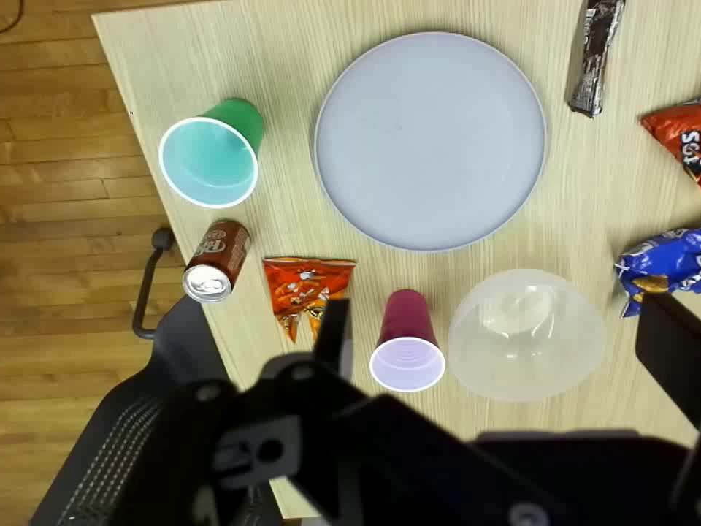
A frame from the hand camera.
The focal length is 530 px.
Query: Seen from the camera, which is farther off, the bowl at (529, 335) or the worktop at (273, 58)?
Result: the bowl
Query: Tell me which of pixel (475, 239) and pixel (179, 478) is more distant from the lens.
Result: pixel (475, 239)
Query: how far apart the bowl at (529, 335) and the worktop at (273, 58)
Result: 504 millimetres
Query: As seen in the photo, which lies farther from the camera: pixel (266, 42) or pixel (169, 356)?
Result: pixel (169, 356)
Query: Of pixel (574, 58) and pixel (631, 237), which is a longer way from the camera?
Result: pixel (631, 237)
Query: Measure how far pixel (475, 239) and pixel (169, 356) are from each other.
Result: 800 millimetres
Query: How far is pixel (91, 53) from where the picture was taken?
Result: 1316 millimetres
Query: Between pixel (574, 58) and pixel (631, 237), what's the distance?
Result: 251 millimetres
